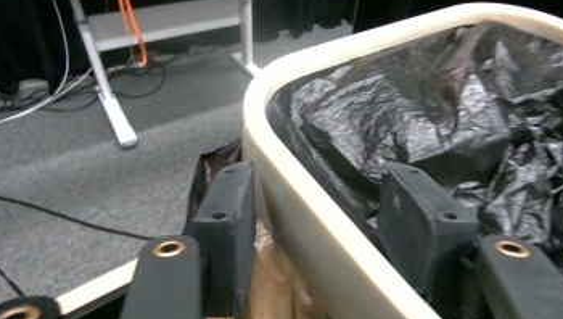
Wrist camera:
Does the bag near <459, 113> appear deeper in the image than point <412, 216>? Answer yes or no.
Yes
